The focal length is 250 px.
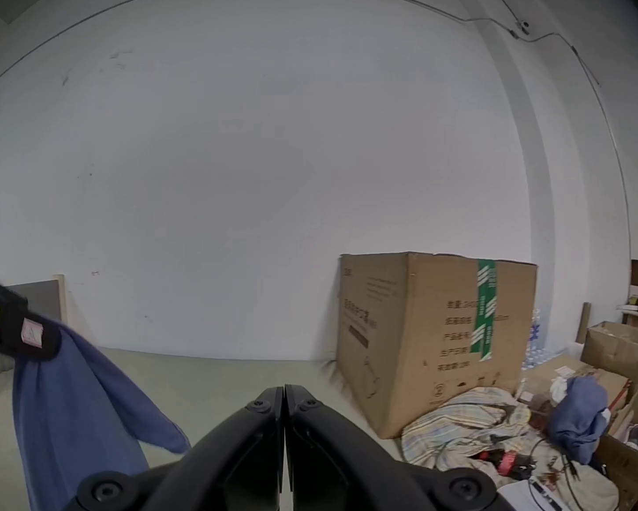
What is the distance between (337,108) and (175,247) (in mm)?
1054

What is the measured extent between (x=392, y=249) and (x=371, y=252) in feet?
0.361

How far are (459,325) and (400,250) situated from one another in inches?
26.59

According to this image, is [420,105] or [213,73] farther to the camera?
[420,105]

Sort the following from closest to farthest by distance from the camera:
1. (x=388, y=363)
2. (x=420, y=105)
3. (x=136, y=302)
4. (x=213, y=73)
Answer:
(x=388, y=363), (x=136, y=302), (x=213, y=73), (x=420, y=105)

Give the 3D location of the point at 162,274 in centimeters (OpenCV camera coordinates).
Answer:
(-72.8, 7.8, 101.1)

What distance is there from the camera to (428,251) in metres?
1.245

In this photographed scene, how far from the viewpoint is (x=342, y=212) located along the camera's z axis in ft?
3.814

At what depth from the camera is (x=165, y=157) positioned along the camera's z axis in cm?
101.8

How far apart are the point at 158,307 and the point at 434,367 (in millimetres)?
1151

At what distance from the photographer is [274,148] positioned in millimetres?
1110

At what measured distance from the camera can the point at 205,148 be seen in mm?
1053

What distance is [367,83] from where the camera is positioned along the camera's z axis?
46.99 inches

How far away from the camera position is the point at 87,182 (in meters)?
0.929

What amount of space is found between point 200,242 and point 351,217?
0.707 meters

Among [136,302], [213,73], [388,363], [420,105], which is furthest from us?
[420,105]

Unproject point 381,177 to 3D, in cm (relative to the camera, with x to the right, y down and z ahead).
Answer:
(31.5, -38.7, 119.7)

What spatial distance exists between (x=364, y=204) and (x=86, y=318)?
158.2cm

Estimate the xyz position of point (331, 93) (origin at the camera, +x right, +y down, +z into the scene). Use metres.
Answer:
(0.089, -0.856, 1.160)

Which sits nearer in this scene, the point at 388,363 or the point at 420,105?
the point at 388,363

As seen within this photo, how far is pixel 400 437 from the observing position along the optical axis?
21.40 inches

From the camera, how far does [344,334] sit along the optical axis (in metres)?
1.023
